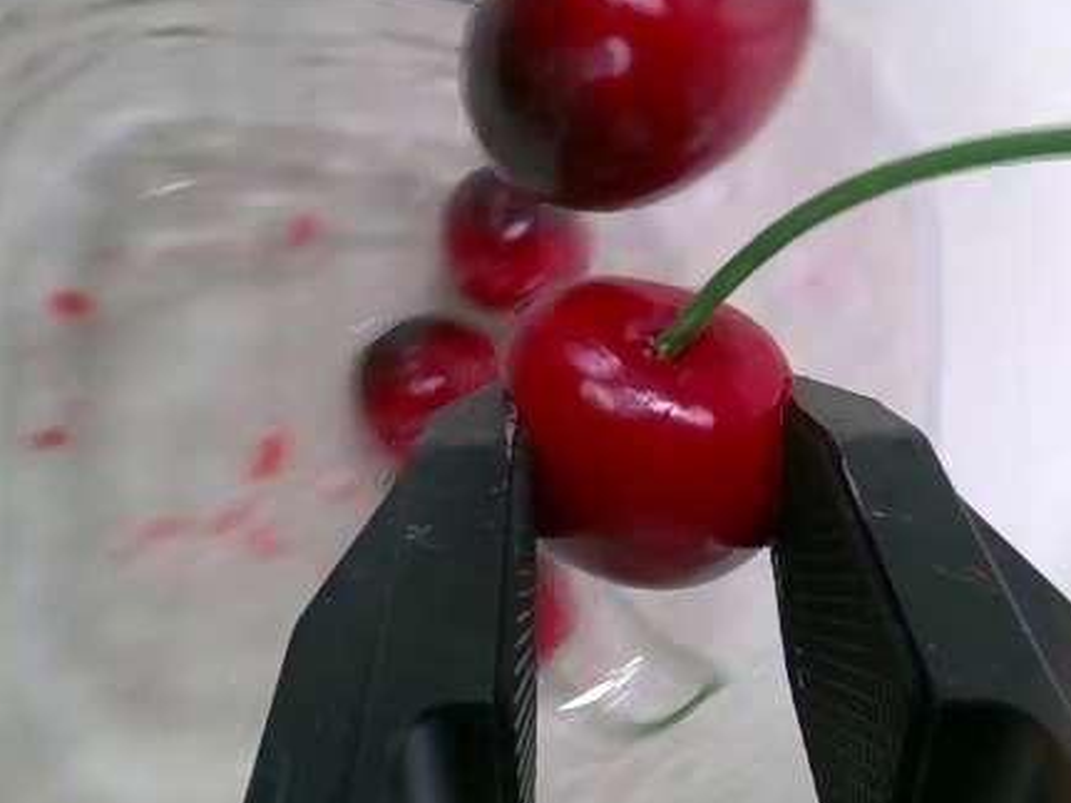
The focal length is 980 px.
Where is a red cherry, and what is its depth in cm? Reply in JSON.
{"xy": [657, 451], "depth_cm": 8.3}
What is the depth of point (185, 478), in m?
0.18
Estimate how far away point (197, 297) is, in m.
0.18
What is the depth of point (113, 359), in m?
0.17
